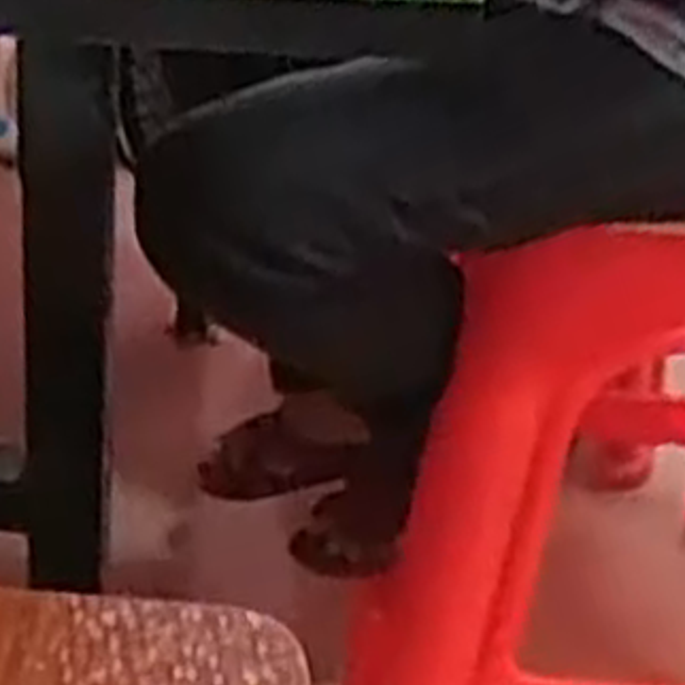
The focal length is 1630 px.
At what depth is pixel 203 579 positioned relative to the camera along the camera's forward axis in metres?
1.34

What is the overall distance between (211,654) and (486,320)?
18.79 inches

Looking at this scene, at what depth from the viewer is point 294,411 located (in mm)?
1222

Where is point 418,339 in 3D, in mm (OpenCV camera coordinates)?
(43, -2, 959)

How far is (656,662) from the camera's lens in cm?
155.7

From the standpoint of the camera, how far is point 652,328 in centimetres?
94.0

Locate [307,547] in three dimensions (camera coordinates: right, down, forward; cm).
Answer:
(-2.5, 14.7, 116.6)

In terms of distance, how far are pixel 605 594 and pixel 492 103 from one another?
0.77 meters

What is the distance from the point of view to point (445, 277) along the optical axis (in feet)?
2.91

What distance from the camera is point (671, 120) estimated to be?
84.9 cm

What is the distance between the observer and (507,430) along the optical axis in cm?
97.8

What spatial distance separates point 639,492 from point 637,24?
0.71 m

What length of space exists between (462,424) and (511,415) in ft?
0.17

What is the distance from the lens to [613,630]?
153.9 centimetres

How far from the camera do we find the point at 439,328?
3.114ft

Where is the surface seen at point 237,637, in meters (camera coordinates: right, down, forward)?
(-0.034, 0.095, 0.520)
